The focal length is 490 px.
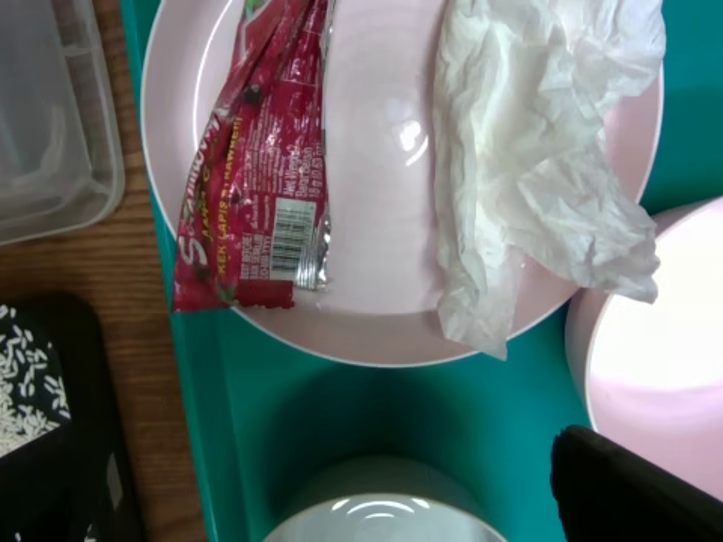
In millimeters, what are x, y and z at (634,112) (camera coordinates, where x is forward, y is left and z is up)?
(178, -96, 56)

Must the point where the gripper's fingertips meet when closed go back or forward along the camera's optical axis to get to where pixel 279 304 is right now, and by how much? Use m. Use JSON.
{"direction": "forward", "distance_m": 0.101}

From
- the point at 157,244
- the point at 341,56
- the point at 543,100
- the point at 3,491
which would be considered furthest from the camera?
the point at 157,244

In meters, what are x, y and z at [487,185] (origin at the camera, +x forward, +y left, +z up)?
(0.170, -0.043, 0.029)

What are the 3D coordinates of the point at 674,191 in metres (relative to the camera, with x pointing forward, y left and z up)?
(0.201, -0.124, 0.032)

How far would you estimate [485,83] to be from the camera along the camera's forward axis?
0.164 m

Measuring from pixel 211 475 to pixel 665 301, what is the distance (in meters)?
0.206

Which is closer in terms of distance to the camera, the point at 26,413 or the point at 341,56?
the point at 341,56

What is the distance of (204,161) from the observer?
6.35 inches

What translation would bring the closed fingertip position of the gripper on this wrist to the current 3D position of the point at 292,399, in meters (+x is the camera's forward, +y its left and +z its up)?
(0.126, 0.024, -0.025)

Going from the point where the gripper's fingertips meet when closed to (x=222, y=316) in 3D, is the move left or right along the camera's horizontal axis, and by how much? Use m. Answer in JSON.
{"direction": "left", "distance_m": 0.055}

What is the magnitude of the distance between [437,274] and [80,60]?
0.555 ft

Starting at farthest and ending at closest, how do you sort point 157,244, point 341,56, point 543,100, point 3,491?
point 157,244 → point 341,56 → point 543,100 → point 3,491

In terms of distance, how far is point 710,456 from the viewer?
7.89 inches

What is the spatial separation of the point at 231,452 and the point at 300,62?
17.2 centimetres

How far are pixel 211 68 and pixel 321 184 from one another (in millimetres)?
61

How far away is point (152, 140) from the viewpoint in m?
0.180

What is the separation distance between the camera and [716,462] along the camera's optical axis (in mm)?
198

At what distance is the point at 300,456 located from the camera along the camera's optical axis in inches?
8.94

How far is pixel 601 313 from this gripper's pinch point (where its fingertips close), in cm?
10.8

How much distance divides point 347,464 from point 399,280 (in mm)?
86

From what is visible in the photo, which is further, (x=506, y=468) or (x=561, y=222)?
(x=506, y=468)

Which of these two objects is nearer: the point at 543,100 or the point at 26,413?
the point at 543,100

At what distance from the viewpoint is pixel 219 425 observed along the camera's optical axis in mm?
218

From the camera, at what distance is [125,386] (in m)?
0.223

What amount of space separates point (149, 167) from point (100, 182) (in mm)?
36

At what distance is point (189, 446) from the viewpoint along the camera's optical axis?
0.229m
